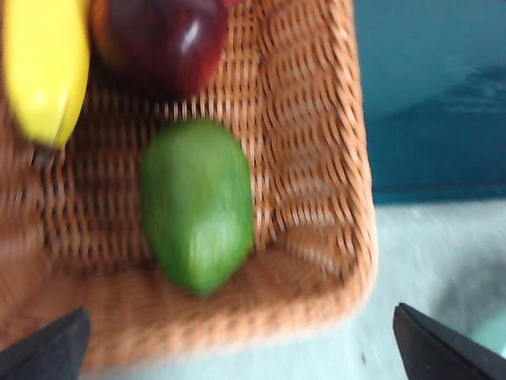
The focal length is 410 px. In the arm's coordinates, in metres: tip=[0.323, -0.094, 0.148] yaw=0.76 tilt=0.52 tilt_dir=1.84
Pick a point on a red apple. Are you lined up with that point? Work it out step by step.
Red apple: pixel (162, 45)
Going straight down, the gripper lands at: (204, 294)
Gap right in the image ≈ -0.021 m
Gap up in the image ≈ 0.113 m
Image right, in the arm's axes = (cos(yaw), sin(yaw)) = (cos(0.76), sin(0.76)) = (0.725, 0.689)
Image up, in the arm's axes = (-sin(yaw), cos(yaw)) = (-0.689, 0.725)
Move = gap right * image right + gap up * image up = -0.021 * (0.725, 0.689) + 0.113 * (-0.689, 0.725) = (-0.093, 0.067) m
Target = tip + move = (0.323, -0.094) + (-0.093, 0.067) = (0.230, -0.027) m
Length of the move = sqrt((-0.093)^2 + 0.067^2) = 0.115 m
Lined up (within 0.02 m)? 0.115 >= 0.02, so no
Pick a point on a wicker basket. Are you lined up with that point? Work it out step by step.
Wicker basket: pixel (46, 242)
Going straight down, the gripper lands at: (204, 294)
Gap right in the image ≈ -0.078 m
Gap up in the image ≈ 0.027 m
Image right, in the arm's axes = (cos(yaw), sin(yaw)) = (cos(0.76), sin(0.76)) = (0.725, 0.689)
Image up, in the arm's axes = (-sin(yaw), cos(yaw)) = (-0.689, 0.725)
Move = gap right * image right + gap up * image up = -0.078 * (0.725, 0.689) + 0.027 * (-0.689, 0.725) = (-0.075, -0.034) m
Target = tip + move = (0.323, -0.094) + (-0.075, -0.034) = (0.248, -0.128) m
Length of the move = sqrt((-0.075)^2 + (-0.034)^2) = 0.082 m
Lined up (within 0.02 m)? 0.082 >= 0.02, so no
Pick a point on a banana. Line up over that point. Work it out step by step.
Banana: pixel (46, 40)
Going straight down, the gripper lands at: (204, 294)
Gap right in the image ≈ -0.072 m
Gap up in the image ≈ 0.116 m
Image right, in the arm's axes = (cos(yaw), sin(yaw)) = (cos(0.76), sin(0.76)) = (0.725, 0.689)
Image up, in the arm's axes = (-sin(yaw), cos(yaw)) = (-0.689, 0.725)
Move = gap right * image right + gap up * image up = -0.072 * (0.725, 0.689) + 0.116 * (-0.689, 0.725) = (-0.132, 0.034) m
Target = tip + move = (0.323, -0.094) + (-0.132, 0.034) = (0.191, -0.060) m
Length of the move = sqrt((-0.132)^2 + 0.034^2) = 0.136 m
Already lined up (within 0.02 m)? 0.136 >= 0.02, so no
